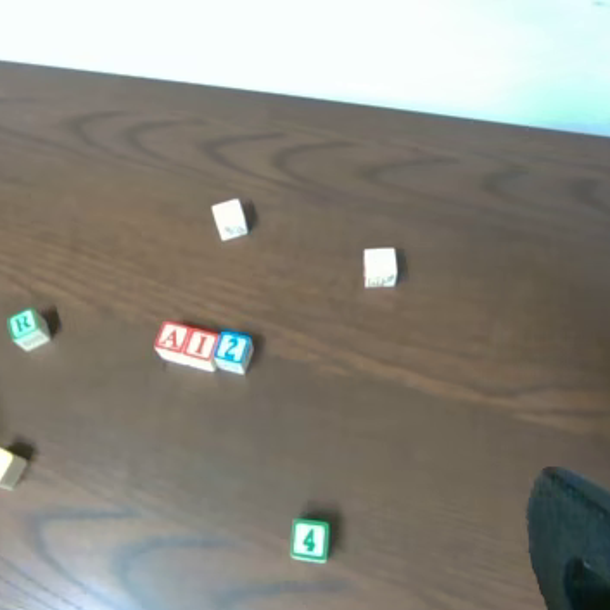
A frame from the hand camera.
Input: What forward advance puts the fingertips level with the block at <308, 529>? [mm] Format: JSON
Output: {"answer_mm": 274}
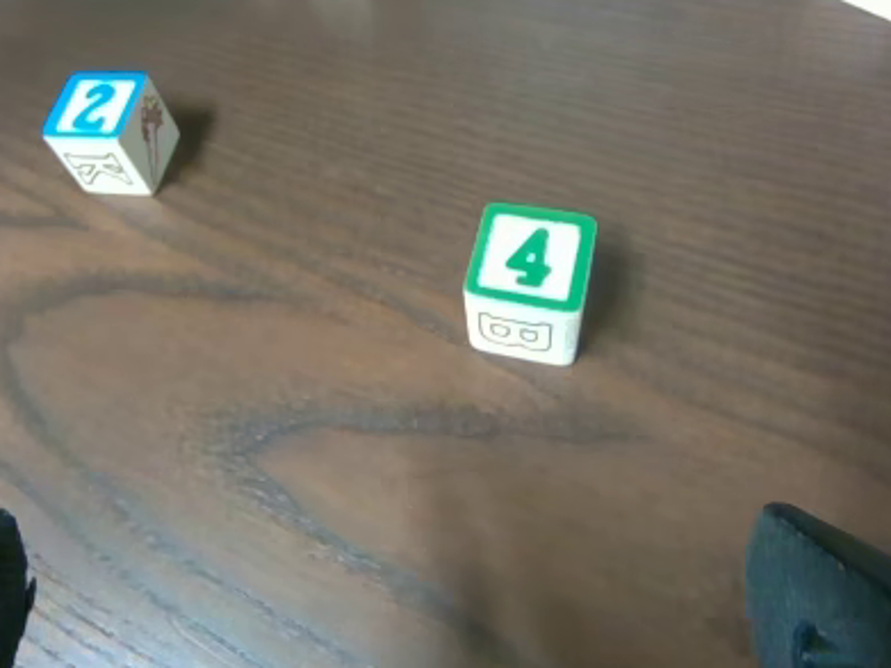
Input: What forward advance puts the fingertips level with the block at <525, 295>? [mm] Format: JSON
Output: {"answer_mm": 95}
